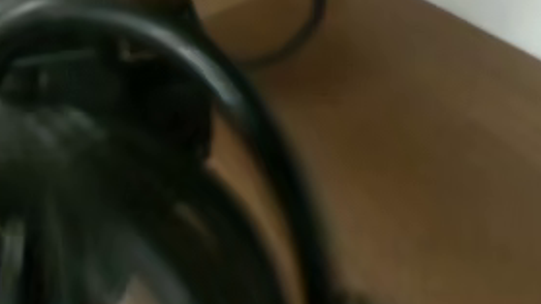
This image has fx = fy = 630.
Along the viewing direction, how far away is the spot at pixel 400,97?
Close to 0.808 metres.
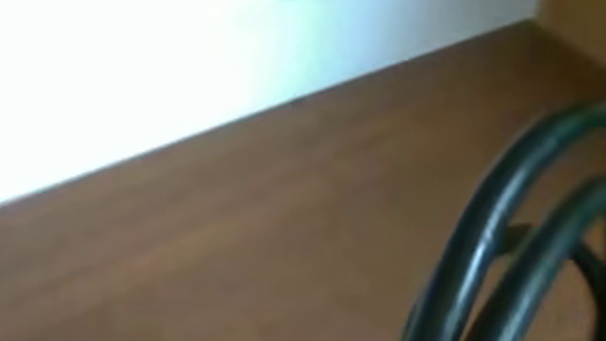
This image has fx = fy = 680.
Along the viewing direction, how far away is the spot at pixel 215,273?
Close to 0.600 metres.
